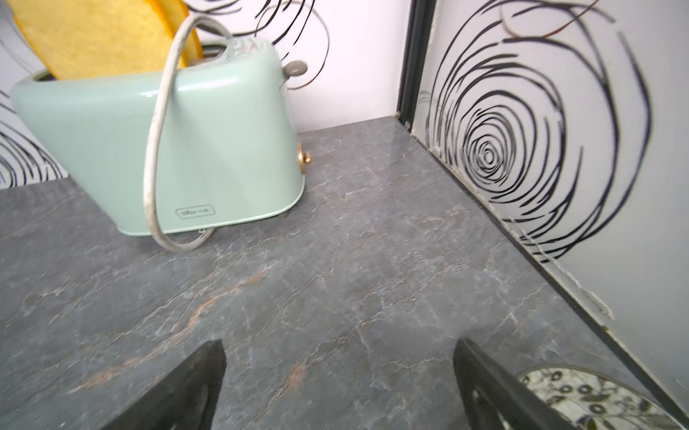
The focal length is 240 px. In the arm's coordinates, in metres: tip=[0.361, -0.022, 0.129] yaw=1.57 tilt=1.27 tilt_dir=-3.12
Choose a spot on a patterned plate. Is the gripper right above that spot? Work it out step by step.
Patterned plate: pixel (582, 395)
Spot straight below the gripper: (349, 412)
Gap right in the picture ≈ 0.133 m
Gap up in the picture ≈ -0.001 m
Picture right, in the arm's axes = (cos(yaw), sin(yaw)) = (cos(1.57), sin(1.57)) = (0.001, 1.000)
Picture up, in the arm's axes = (-sin(yaw), cos(yaw)) = (-1.000, 0.001)
Move = gap right * picture right + gap up * picture up = 0.133 * (0.001, 1.000) + (-0.001) * (-1.000, 0.001) = (0.001, 0.133) m
Goal = tip + move = (0.361, -0.022) + (0.001, 0.133) = (0.362, 0.111) m
Length of the move = sqrt(0.001^2 + 0.133^2) = 0.133 m
Lined up (within 0.02 m)? 0.133 >= 0.02, so no
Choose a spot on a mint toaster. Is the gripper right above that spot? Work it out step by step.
Mint toaster: pixel (111, 148)
Spot straight below the gripper: (349, 412)
Gap right in the picture ≈ -0.204 m
Gap up in the picture ≈ 0.158 m
Picture right, in the arm's axes = (cos(yaw), sin(yaw)) = (cos(1.57), sin(1.57)) = (0.001, 1.000)
Picture up, in the arm's axes = (-sin(yaw), cos(yaw)) = (-1.000, 0.001)
Move = gap right * picture right + gap up * picture up = -0.204 * (0.001, 1.000) + 0.158 * (-1.000, 0.001) = (-0.158, -0.204) m
Goal = tip + move = (0.361, -0.022) + (-0.158, -0.204) = (0.203, -0.226) m
Length of the move = sqrt((-0.158)^2 + (-0.204)^2) = 0.258 m
Lined up (within 0.02 m)? 0.258 >= 0.02, so no
